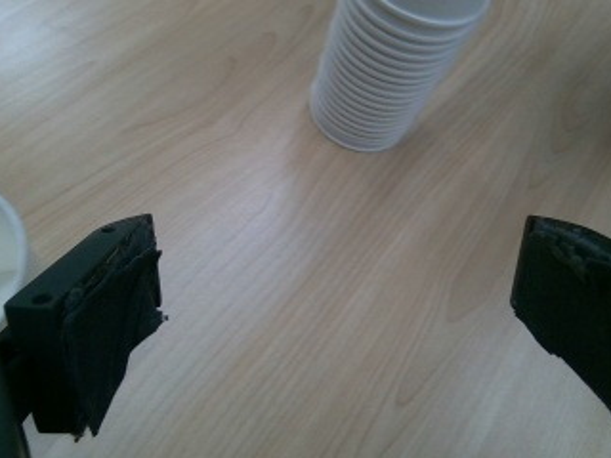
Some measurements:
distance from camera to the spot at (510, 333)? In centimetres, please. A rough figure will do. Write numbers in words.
Twenty-five centimetres.
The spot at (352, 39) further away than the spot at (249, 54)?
No.
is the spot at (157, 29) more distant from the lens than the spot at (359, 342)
Yes.
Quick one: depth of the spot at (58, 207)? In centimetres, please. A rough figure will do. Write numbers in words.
Twenty-three centimetres.
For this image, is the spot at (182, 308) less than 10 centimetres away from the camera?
No.
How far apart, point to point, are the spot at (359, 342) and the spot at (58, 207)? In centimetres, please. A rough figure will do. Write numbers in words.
Eighteen centimetres.
